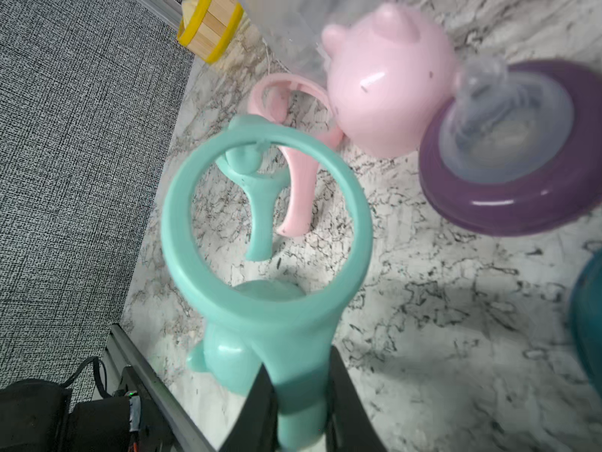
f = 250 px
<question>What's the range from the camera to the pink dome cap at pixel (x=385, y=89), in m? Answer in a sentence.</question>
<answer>The estimated depth of the pink dome cap at pixel (x=385, y=89) from the camera is 0.118 m.</answer>
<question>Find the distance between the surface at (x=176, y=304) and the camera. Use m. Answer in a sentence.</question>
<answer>In camera coordinates, the surface at (x=176, y=304) has a depth of 0.329 m.</answer>
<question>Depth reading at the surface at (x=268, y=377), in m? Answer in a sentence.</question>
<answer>The z-distance from the camera to the surface at (x=268, y=377) is 0.076 m.</answer>
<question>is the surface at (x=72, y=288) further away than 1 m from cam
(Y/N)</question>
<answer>N.</answer>
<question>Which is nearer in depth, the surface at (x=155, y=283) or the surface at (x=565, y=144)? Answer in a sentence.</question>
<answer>The nearer to the camera, of the surface at (x=155, y=283) and the surface at (x=565, y=144), is the surface at (x=565, y=144).</answer>
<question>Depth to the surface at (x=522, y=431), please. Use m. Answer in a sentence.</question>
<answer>Relative to the camera, the surface at (x=522, y=431) sits at a depth of 0.088 m.</answer>
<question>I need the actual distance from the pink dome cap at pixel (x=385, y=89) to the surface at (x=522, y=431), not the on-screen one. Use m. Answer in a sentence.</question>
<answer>The actual distance between the pink dome cap at pixel (x=385, y=89) and the surface at (x=522, y=431) is close to 0.134 m.</answer>
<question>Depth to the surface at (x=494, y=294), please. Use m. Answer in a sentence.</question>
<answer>From the look of it, the surface at (x=494, y=294) is 0.102 m from the camera.</answer>
